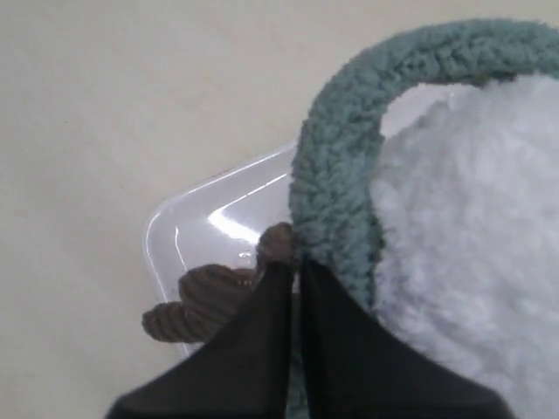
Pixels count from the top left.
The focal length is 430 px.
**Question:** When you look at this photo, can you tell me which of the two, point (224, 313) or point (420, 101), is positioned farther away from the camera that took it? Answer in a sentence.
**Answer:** Comparing how far point (224, 313) and point (420, 101) are from the camera, the farther is point (420, 101).

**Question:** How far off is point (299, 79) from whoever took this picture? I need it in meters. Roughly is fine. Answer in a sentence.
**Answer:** The depth of point (299, 79) is 0.32 m.

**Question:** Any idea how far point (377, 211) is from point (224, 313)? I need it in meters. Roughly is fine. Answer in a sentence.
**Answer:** distance from point (377, 211) to point (224, 313) is roughly 0.05 m

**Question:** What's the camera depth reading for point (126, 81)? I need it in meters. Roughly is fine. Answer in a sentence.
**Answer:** The distance from the camera to point (126, 81) is 0.33 m.

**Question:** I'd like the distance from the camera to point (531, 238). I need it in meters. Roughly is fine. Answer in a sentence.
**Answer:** Point (531, 238) appears at a camera distance of 0.11 m.

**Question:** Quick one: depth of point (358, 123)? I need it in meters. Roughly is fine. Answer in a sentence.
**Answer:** Point (358, 123) lies at roughly 0.12 m from the camera.

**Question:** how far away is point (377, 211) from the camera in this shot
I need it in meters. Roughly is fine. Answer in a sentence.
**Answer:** The camera sees point (377, 211) at a depth of 0.12 m.

